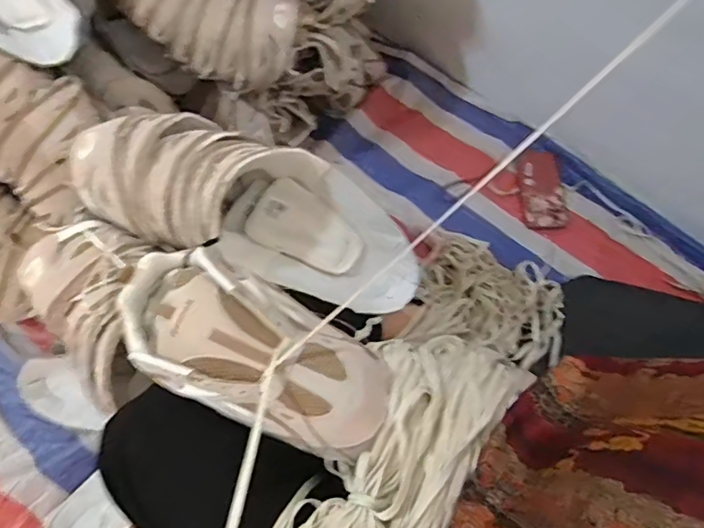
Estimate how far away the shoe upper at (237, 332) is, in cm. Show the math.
Endpoints: (127, 283), (378, 430)
Actual size ~ 25.7 cm
Apparent size = sqrt((378 - 127)**2 + (430 - 283)**2) = 291 px
Focal length ~ 520 px
Distance from the camera = focal length * actual size / apparent size = 520 * 25.7 / 291 = 45.9 cm
